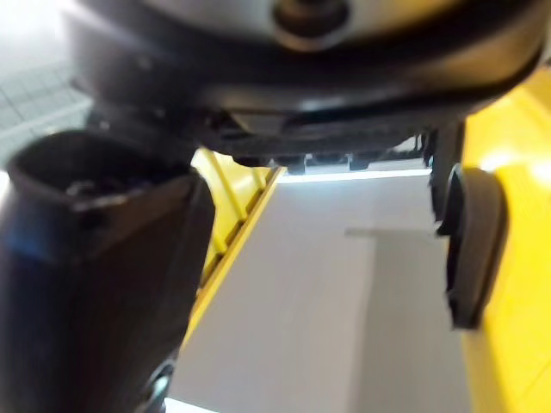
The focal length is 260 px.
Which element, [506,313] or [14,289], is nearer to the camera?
[14,289]

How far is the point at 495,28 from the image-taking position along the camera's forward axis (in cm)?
4.2

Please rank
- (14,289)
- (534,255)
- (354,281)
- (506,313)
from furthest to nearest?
1. (354,281)
2. (506,313)
3. (534,255)
4. (14,289)

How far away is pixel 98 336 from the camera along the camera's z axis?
0.147ft

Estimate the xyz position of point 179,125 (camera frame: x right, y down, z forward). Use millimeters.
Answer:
(-25, -21, 62)

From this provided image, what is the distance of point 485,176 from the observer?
275 millimetres

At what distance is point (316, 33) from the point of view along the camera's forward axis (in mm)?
43

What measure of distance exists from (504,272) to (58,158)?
1.202 feet

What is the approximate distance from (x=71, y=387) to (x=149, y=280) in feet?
0.065

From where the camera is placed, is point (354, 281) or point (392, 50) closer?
point (392, 50)

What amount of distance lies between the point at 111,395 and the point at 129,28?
0.220ft

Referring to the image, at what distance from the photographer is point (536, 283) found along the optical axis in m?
0.212

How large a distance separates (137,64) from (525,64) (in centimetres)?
7.1

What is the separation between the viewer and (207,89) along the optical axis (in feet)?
0.172

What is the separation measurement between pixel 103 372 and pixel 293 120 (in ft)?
0.207

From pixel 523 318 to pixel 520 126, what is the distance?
18.1cm

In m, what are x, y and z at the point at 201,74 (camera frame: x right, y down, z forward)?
(-0.015, -0.026, 0.049)

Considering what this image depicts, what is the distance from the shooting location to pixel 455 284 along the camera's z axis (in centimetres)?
33.5

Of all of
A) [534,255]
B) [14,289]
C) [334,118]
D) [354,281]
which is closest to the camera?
[14,289]

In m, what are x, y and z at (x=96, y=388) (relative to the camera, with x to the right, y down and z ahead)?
(-0.033, 0.031, 0.047)

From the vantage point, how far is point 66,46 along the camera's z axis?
0.146ft

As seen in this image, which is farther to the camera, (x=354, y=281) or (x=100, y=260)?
(x=354, y=281)

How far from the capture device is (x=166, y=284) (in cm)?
5.8
